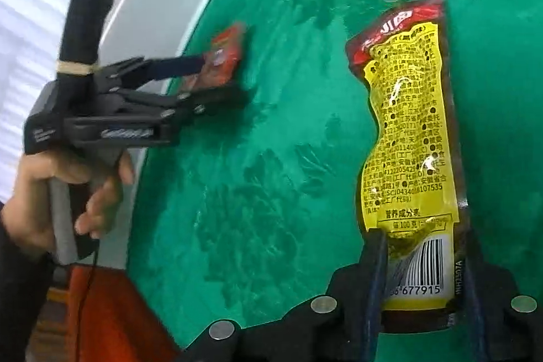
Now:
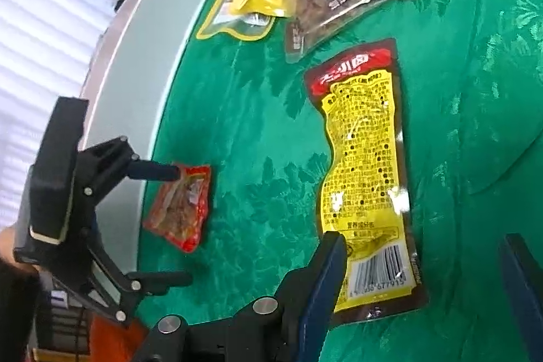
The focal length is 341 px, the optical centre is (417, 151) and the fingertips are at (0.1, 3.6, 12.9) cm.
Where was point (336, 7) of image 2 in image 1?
out of view
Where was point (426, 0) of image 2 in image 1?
out of view
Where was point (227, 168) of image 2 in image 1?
[272, 119]
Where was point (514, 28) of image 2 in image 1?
out of view
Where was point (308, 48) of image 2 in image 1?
out of view
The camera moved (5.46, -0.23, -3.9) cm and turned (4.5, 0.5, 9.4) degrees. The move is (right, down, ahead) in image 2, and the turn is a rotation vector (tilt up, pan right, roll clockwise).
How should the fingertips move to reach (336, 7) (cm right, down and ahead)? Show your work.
Match in image 1: out of view, so can't triangulate
Depth ≈ 21.0 cm
Right of the camera ≈ -5.5 cm
Down from the camera ≈ -9.7 cm
From the fingertips = (right, down, depth) - fingertips = (-5.5, -9.7, 21.0) - (0.1, 3.6, 12.9) = (-5.6, -13.3, 8.1) cm
If I closed now, would that point be between the fingertips? no
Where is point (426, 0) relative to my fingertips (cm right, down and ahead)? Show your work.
Match in image 1: out of view, so can't triangulate
Depth ≈ 19.6 cm
Right of the camera ≈ 0.5 cm
Down from the camera ≈ -9.4 cm
From the fingertips = (right, down, depth) - fingertips = (0.5, -9.4, 19.6) - (0.1, 3.6, 12.9) = (0.4, -13.0, 6.7) cm
If I closed now, would that point be between the fingertips? no
